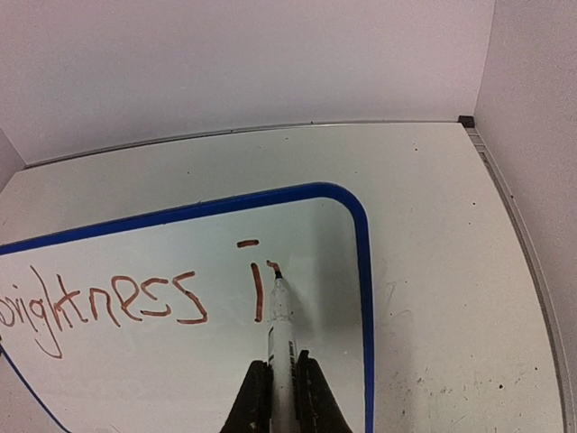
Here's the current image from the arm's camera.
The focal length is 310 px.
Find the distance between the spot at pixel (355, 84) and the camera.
48.3 cm
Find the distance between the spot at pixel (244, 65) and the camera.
47.9 cm
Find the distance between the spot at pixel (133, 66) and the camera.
48.8 cm
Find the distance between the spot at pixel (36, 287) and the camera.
15.2 cm
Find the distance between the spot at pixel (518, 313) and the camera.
25.3 cm
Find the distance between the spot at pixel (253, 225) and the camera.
13.8 cm
